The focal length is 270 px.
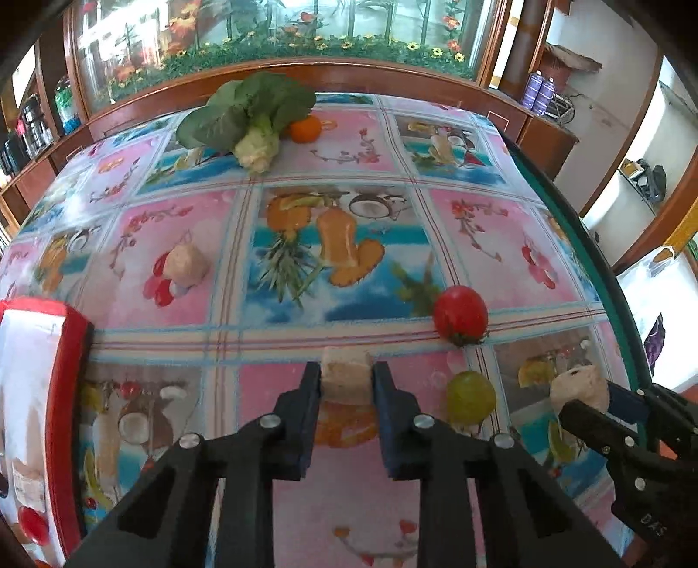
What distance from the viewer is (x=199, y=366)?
0.122m

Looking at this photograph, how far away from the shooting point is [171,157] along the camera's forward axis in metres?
0.226

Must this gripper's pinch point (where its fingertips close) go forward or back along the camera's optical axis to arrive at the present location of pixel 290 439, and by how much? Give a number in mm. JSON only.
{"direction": "back", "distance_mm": 58}

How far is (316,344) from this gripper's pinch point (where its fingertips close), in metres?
0.019

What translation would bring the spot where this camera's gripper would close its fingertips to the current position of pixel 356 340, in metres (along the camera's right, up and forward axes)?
(0.006, 0.014, 0.008)

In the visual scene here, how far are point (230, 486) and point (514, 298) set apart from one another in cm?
19.3

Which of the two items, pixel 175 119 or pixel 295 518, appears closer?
pixel 295 518

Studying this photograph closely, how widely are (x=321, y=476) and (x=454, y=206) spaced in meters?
0.220

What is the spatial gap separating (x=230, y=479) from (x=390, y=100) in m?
0.408

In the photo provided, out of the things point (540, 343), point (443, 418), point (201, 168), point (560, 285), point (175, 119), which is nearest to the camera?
point (443, 418)

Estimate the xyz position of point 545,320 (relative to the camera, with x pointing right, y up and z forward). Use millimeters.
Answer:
(147, -15, 157)

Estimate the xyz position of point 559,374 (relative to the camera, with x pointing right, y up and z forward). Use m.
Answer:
(0.148, -0.051, 0.135)

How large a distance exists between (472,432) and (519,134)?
129.1cm

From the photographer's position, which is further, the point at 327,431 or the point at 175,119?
the point at 175,119

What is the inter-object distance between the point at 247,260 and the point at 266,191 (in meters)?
0.073

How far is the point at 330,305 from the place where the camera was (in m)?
0.148

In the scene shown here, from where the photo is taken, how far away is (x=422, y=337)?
0.469ft

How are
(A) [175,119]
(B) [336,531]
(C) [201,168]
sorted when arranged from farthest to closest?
(A) [175,119] → (C) [201,168] → (B) [336,531]

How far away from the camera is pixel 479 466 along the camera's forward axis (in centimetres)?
6.2

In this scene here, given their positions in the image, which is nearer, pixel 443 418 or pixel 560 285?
pixel 443 418

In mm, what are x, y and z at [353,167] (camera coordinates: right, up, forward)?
(7, 121, 223)

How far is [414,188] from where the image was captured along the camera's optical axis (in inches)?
8.47

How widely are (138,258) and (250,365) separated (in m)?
0.127

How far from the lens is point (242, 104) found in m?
0.176

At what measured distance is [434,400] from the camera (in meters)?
0.125

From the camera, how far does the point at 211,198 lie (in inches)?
7.44

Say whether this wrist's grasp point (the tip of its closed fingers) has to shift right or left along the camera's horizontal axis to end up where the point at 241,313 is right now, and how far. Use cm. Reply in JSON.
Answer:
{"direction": "left", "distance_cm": 5.7}
